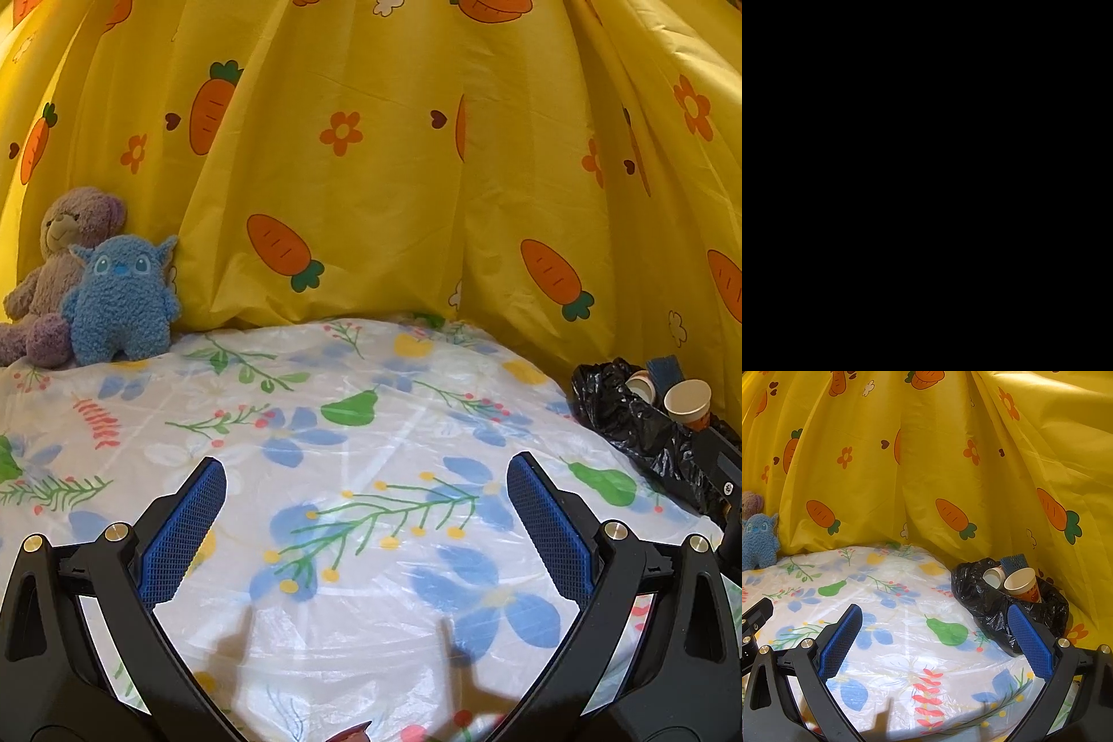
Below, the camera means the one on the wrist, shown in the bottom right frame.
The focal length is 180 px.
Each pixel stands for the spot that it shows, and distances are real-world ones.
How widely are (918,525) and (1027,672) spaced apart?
0.555 metres

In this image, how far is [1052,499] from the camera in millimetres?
263

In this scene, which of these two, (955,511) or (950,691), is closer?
(950,691)

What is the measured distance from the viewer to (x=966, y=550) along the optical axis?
0.593m

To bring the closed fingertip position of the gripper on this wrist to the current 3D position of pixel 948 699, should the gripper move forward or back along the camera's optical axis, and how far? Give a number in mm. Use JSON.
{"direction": "forward", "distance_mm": 32}

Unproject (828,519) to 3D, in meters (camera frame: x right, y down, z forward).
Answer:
(-0.375, -0.141, 0.579)

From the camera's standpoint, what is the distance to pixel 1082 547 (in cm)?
21.7

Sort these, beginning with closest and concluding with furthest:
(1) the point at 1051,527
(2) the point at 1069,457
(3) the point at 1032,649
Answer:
(3) the point at 1032,649 → (2) the point at 1069,457 → (1) the point at 1051,527

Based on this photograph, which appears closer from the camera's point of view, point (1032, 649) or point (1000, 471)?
point (1032, 649)

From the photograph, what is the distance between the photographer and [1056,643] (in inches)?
2.22

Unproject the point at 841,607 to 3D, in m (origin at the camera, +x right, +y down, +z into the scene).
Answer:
(-0.177, 0.105, 0.322)

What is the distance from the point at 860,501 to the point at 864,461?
0.135 metres

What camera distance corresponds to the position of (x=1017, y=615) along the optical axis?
90mm

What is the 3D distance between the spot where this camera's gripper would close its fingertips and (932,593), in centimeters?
28.6

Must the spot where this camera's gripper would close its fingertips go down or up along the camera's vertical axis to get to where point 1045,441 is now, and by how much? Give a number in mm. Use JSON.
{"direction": "up", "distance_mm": 228}

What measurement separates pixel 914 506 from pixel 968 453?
0.260m

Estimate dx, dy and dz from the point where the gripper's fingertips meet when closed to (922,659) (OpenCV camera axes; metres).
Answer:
(-0.014, 0.112, 0.098)

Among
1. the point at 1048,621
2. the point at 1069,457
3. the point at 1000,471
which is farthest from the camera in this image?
the point at 1000,471

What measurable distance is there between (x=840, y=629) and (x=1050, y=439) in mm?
337

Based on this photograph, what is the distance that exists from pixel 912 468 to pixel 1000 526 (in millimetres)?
360

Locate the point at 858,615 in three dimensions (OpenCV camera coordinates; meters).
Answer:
(-0.043, 0.036, 0.097)

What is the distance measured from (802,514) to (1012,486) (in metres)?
0.739

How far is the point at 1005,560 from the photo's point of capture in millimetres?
411

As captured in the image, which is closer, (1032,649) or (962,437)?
(1032,649)

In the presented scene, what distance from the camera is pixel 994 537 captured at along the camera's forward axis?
1.834 feet

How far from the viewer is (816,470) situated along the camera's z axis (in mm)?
496

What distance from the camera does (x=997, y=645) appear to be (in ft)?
0.811
